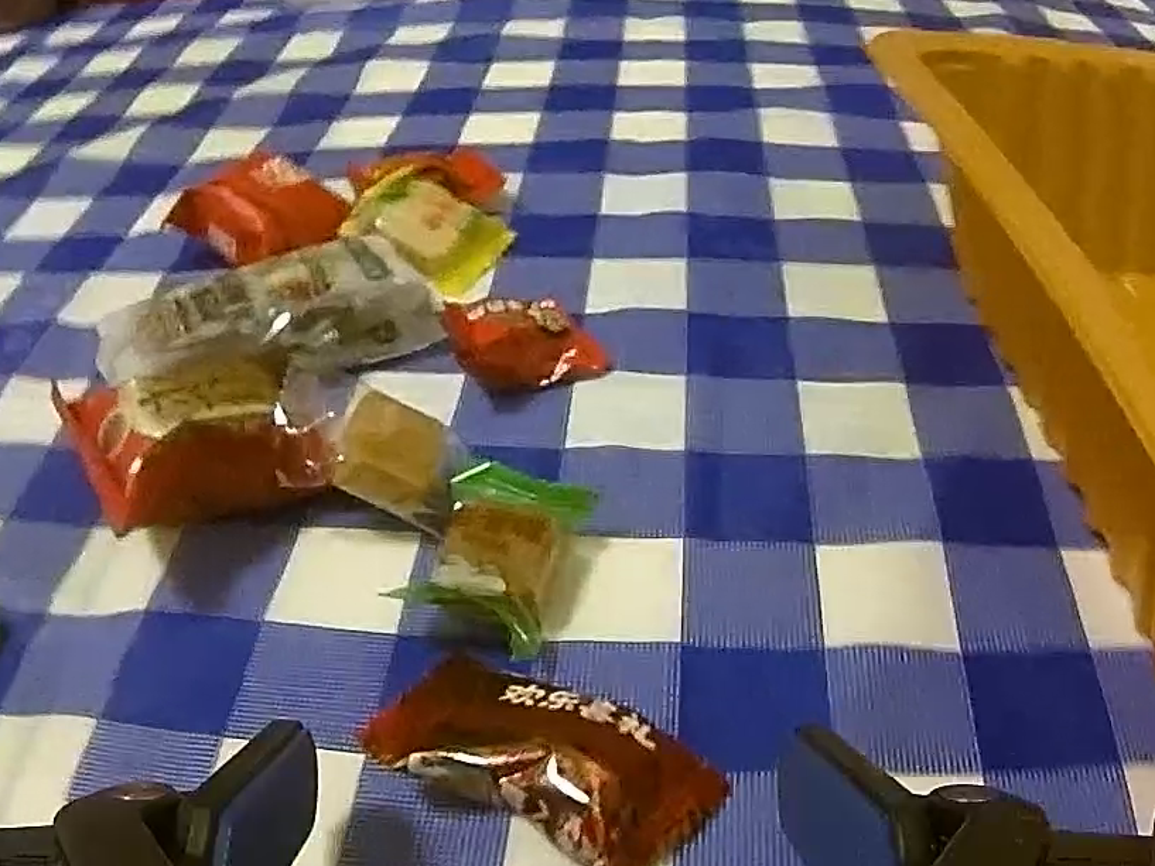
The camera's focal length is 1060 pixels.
Prompt: If the camera faces along -z, as in OpenGL, which would have the larger z coordinate, the dark red packet at (513, 343) or the dark brown foil-wrapped candy at (576, 763)?
Response: the dark brown foil-wrapped candy

Prompt: If an ultrasonic sensor beside the lens pinged both, which echo would return first: the dark brown foil-wrapped candy at (576, 763) or the dark red packet at (513, 343)?
Response: the dark brown foil-wrapped candy

